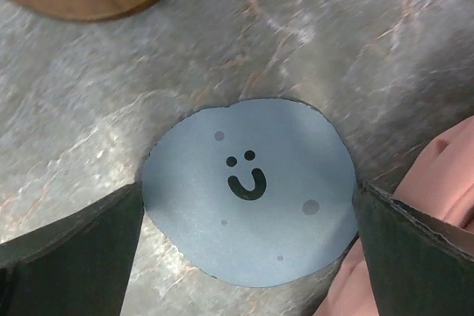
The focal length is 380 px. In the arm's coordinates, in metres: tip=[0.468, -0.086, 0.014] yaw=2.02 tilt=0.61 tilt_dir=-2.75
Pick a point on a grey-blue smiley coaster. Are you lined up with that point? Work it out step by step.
Grey-blue smiley coaster: pixel (249, 181)
Going straight down, the gripper lands at: (247, 188)
Error right in the picture ≈ 0.001 m
Error up in the picture ≈ 0.003 m
Picture right, in the arm's axes = (cos(yaw), sin(yaw)) = (cos(2.02), sin(2.02)) = (-0.434, 0.901)
Picture up, in the arm's axes = (-sin(yaw), cos(yaw)) = (-0.901, -0.434)
Move = error right · picture right + error up · picture up = 0.001 · (-0.434, 0.901) + 0.003 · (-0.901, -0.434) = (-0.003, 0.000) m
Goal = tip + move = (0.468, -0.086) + (-0.003, 0.000) = (0.465, -0.086) m
Length of the move = √((-0.003)² + 0.000²) = 0.003 m
Lined up (within 0.02 m)? 0.003 < 0.02, so yes
